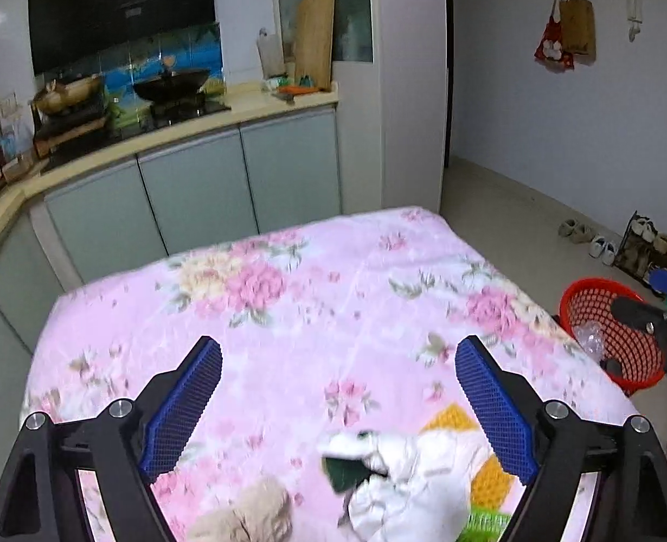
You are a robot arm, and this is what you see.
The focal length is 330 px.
**which one is more distant the spot at (578, 367) or the spot at (456, 130)
A. the spot at (578, 367) B. the spot at (456, 130)**
B.

**which one is more distant the spot at (551, 261) or the spot at (70, 413)
A. the spot at (70, 413) B. the spot at (551, 261)**
B.

**which one is more distant the spot at (97, 107) or the spot at (297, 63)
A. the spot at (297, 63) B. the spot at (97, 107)**
A.

**What's the depth of the spot at (513, 158) in this frame?
A. 2.00 m B. 1.11 m C. 3.59 m**
A.

